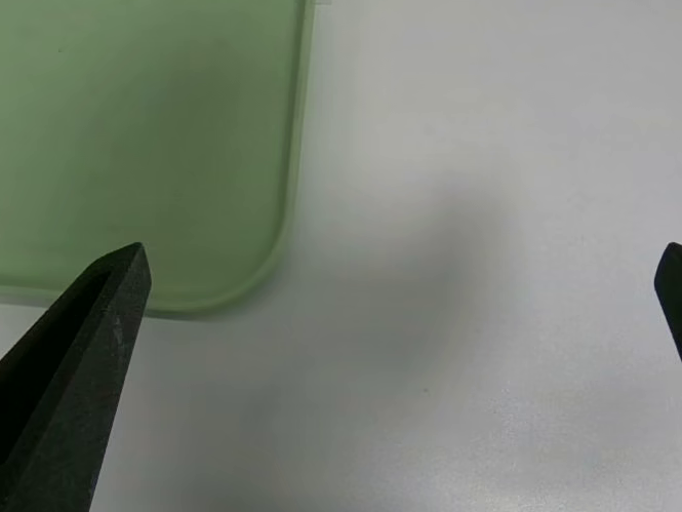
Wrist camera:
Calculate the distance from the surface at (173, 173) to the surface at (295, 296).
59 mm

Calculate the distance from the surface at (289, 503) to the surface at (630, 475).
111 mm

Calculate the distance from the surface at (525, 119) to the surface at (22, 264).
178 mm

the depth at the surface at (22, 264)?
226 mm

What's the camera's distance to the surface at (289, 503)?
215 mm

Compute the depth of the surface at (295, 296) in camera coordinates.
223 mm

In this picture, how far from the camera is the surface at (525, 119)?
227 mm

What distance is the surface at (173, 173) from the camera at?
228 mm

